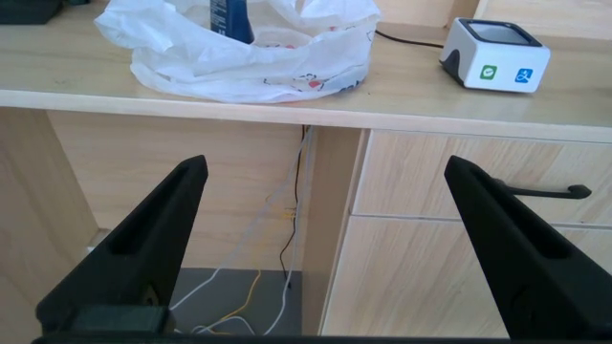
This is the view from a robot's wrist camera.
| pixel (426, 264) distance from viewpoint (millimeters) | 497 |
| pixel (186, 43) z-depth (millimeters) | 239 |
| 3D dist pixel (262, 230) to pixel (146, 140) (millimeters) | 458 |
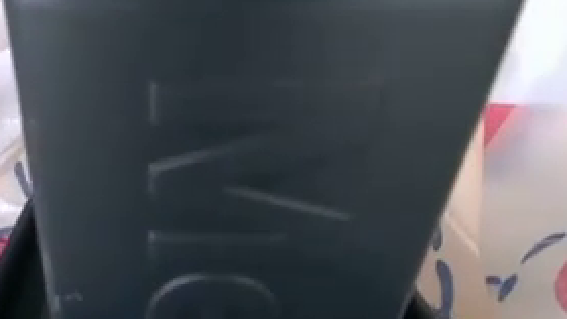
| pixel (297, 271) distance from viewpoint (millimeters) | 62 |
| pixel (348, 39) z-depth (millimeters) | 50 |
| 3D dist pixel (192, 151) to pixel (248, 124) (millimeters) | 5 |
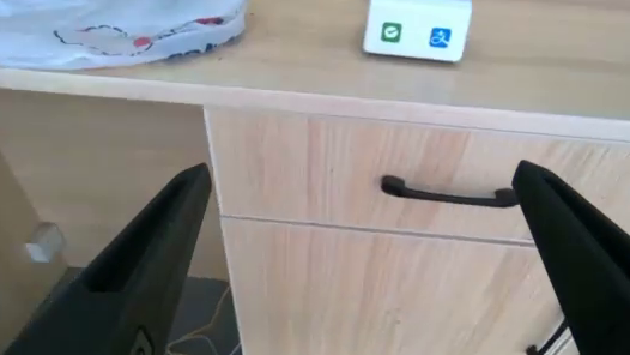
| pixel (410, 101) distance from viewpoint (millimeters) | 298 |
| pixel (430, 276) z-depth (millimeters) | 430 |
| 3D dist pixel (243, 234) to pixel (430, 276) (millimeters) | 212 |
